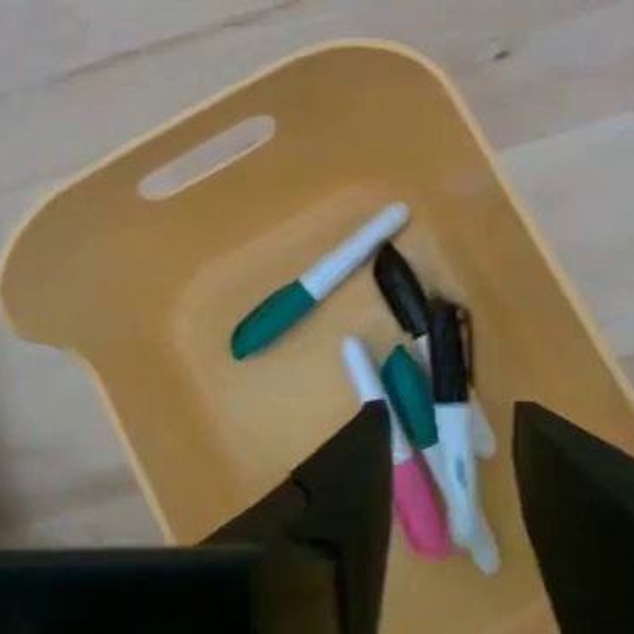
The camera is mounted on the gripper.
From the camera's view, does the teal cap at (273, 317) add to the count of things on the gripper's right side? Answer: no
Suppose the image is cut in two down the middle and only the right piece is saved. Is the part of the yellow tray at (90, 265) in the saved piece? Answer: no
